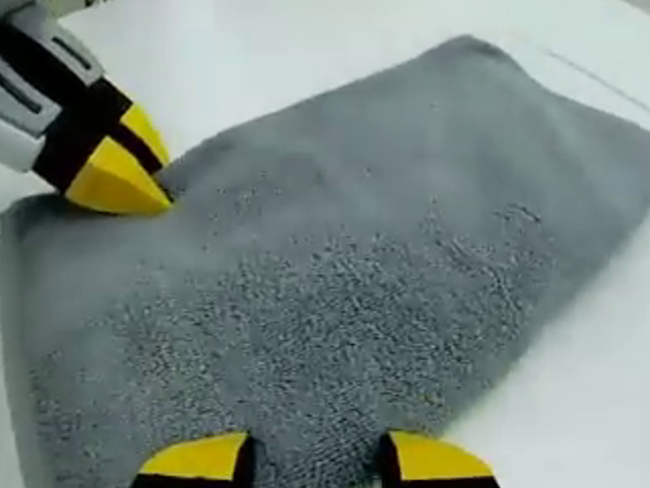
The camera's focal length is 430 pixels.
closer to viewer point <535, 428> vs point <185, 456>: Point <185, 456>
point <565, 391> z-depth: 14.2 cm
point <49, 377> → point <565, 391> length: 19.5 cm
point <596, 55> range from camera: 38.4 cm
